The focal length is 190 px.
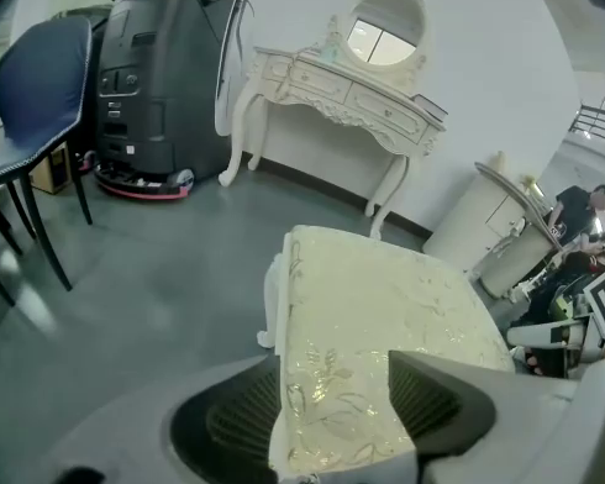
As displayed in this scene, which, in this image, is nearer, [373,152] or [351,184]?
[373,152]

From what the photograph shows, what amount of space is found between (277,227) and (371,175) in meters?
0.827

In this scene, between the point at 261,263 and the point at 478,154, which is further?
the point at 478,154

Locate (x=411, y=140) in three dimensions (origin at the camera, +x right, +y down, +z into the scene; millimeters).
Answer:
(494, -503, 749)

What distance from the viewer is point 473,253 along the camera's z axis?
900mm

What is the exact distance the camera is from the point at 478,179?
85.7 cm

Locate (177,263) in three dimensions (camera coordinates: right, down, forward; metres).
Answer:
(-0.446, 0.065, 0.614)

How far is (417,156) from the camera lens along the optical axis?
0.788 metres

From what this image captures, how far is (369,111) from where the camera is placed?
73.8 cm

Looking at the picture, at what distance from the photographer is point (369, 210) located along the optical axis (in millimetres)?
1371

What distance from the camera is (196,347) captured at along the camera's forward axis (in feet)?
1.449

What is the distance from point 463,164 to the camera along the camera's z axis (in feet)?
3.424

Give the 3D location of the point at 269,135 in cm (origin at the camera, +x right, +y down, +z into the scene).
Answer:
(-24.3, -75.1, 125.9)

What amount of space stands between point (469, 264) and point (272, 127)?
1.642 m

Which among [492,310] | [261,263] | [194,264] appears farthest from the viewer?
[492,310]

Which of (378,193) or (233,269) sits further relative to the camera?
(378,193)

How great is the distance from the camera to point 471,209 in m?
0.883

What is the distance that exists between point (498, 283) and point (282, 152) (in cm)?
208.9

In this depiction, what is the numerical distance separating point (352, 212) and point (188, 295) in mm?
1146

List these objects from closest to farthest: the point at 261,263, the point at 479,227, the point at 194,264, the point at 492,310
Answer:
the point at 194,264 < the point at 261,263 < the point at 479,227 < the point at 492,310

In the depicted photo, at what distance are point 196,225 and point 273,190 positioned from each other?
57.4 centimetres

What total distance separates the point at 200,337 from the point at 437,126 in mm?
1239

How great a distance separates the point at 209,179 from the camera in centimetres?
107.7
